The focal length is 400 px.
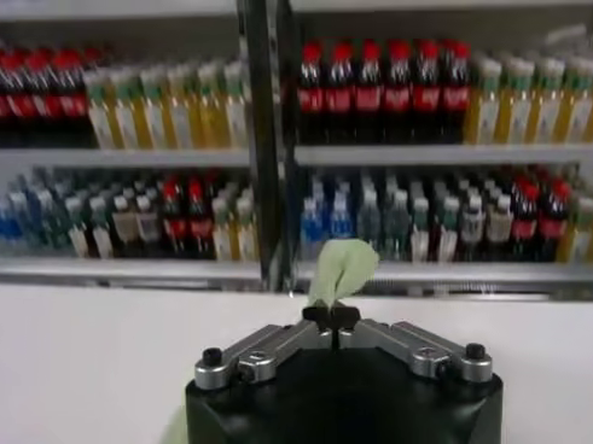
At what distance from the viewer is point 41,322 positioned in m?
0.345

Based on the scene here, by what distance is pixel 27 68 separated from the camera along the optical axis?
1077 mm

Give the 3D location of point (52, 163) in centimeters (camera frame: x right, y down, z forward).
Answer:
(-65.3, -15.7, 111.0)

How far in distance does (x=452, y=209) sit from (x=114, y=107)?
3.046 feet

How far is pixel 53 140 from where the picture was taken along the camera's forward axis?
1128 millimetres

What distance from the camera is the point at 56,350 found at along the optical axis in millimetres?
314

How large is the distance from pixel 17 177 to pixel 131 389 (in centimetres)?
143.0

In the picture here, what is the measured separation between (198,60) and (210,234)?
0.491 metres

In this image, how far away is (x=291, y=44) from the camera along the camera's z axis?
974mm

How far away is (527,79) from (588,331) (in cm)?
80.7

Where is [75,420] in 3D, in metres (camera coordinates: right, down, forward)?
(-0.139, 0.125, 0.257)

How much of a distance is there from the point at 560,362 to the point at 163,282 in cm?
105.0

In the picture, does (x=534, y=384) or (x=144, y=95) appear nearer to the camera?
(x=534, y=384)

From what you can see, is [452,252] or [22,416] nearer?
[22,416]

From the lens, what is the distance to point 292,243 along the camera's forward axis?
43.99 inches

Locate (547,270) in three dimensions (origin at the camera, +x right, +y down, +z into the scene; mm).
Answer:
(676, 131, 1030)

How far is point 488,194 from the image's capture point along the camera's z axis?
108.2 centimetres

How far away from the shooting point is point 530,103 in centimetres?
92.9

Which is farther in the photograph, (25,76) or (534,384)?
(25,76)

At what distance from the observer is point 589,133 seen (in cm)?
93.6

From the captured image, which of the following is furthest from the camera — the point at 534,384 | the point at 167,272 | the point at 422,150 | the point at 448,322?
the point at 167,272

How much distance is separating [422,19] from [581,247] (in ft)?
2.561

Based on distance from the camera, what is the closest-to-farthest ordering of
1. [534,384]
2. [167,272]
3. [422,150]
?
[534,384] → [422,150] → [167,272]
